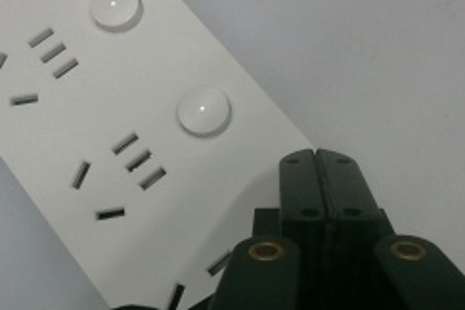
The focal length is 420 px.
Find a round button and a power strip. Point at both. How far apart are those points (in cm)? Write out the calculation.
Round button: at (113, 0), depth: about 11.8 cm
Power strip: at (140, 134), depth: about 11.1 cm
Gap in the image plane: about 4.1 cm
Depth gap = 11.8 - 11.1 = 0.7 cm
Total distance = sqrt(gap in the image plane^2 + depth gap^2) = sqrt(4.1^2 + 0.7^2) = 4.2 cm
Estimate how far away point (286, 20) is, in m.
0.15
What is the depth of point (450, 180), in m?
0.14
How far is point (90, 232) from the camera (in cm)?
10.6
